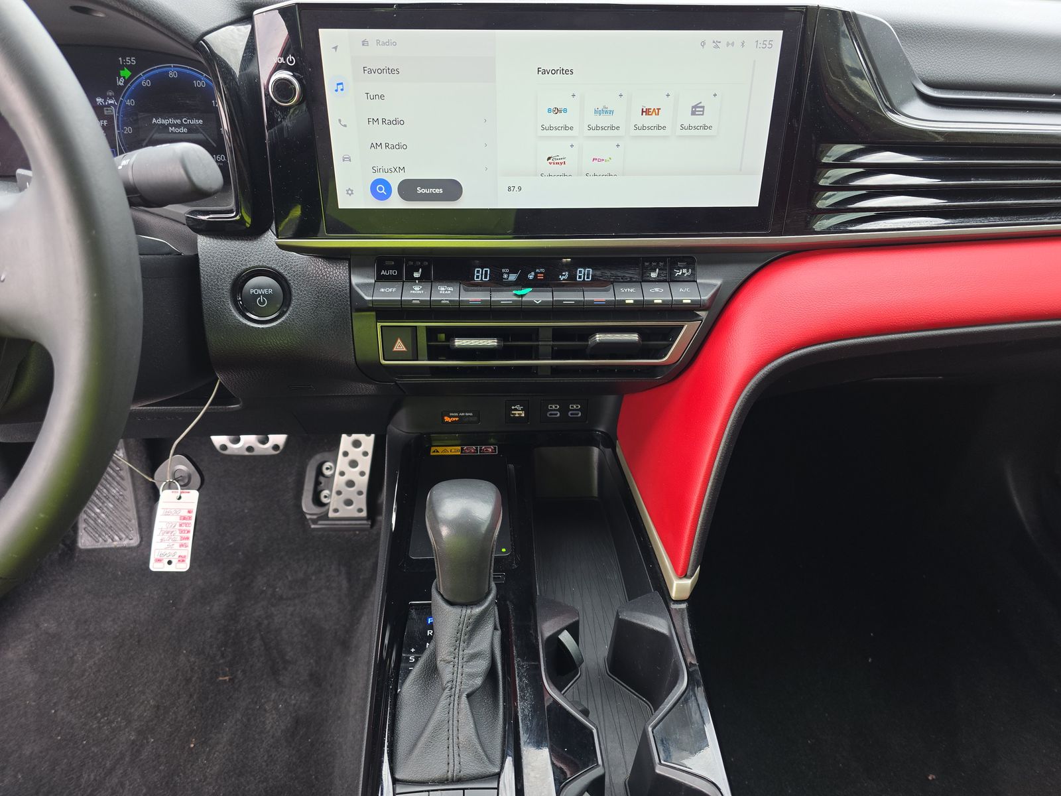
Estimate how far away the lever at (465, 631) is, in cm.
42.0
